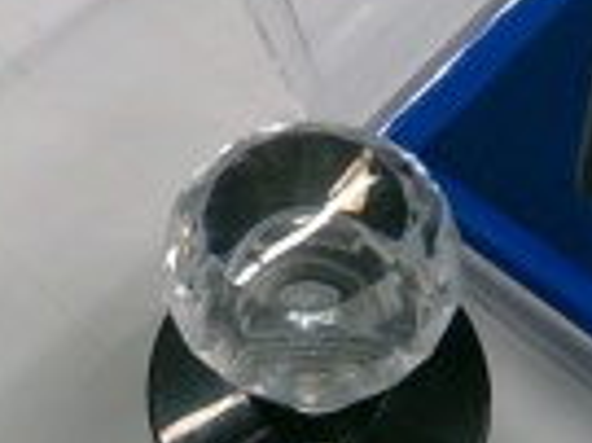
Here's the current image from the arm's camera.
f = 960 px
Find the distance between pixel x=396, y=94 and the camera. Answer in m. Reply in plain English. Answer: Pixel x=396, y=94 appears at a camera distance of 0.181 m.
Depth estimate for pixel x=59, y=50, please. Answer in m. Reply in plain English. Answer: Pixel x=59, y=50 has a depth from the camera of 0.209 m.
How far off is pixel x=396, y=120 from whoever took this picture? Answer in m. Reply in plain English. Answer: The distance between the lens and pixel x=396, y=120 is 0.179 m.
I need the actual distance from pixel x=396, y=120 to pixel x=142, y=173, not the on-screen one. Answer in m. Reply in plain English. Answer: From pixel x=396, y=120 to pixel x=142, y=173 it is 0.053 m.
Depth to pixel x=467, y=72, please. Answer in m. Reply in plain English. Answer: Relative to the camera, pixel x=467, y=72 sits at a depth of 0.184 m.
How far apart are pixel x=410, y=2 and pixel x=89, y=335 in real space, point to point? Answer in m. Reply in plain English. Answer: The actual distance between pixel x=410, y=2 and pixel x=89, y=335 is close to 0.093 m.
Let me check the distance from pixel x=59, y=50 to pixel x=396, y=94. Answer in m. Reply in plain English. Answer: The Euclidean distance from pixel x=59, y=50 to pixel x=396, y=94 measures 0.079 m.
